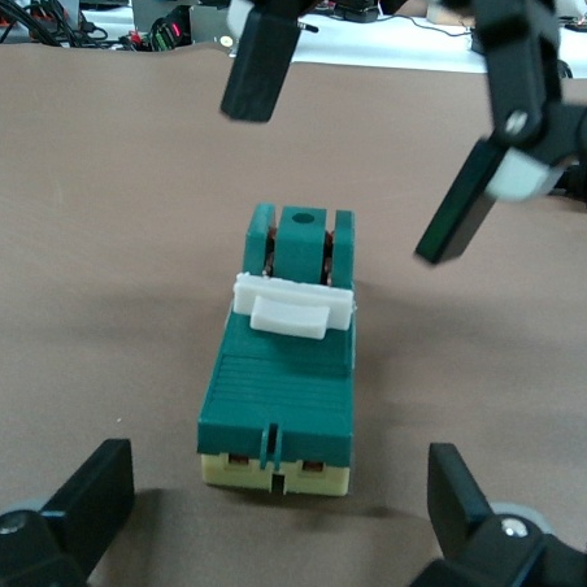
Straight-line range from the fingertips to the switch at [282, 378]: 3.7cm.
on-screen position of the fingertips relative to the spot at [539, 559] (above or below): Above.
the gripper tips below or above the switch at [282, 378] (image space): Below.
